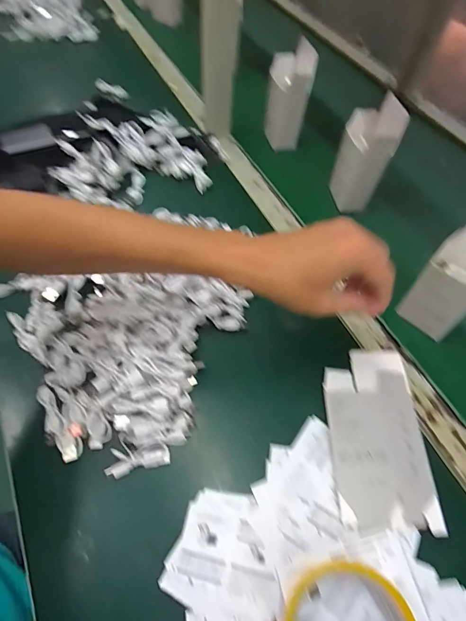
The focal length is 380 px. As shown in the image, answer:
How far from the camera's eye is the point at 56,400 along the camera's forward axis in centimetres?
40.9

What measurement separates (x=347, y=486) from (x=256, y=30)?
1.281 metres

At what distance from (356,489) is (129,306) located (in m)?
0.303

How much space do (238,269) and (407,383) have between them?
0.847ft

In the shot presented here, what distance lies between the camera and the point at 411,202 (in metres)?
0.867

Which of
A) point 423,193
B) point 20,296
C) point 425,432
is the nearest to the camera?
point 425,432

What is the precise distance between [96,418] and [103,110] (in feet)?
1.787

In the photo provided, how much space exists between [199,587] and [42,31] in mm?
1092

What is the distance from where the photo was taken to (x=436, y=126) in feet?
2.529

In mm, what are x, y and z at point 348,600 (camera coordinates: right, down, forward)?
(95, 239, 310)

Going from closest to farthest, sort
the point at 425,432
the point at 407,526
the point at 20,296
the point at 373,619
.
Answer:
the point at 373,619, the point at 407,526, the point at 425,432, the point at 20,296

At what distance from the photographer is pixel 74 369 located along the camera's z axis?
0.414m

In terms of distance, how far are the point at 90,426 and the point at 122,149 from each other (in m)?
0.426

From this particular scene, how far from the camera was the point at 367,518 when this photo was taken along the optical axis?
34.9cm

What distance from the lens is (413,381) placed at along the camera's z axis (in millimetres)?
440

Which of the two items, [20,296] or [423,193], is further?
[423,193]

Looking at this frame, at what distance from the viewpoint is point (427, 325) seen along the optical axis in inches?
18.50

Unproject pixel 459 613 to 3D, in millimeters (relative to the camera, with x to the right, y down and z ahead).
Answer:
(189, 253, 314)

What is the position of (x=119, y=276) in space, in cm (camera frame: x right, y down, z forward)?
(-14.0, -4.2, 46.6)

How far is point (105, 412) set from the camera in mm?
391

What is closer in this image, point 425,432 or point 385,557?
point 385,557

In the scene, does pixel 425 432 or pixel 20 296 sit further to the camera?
pixel 20 296

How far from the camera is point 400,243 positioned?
910 mm
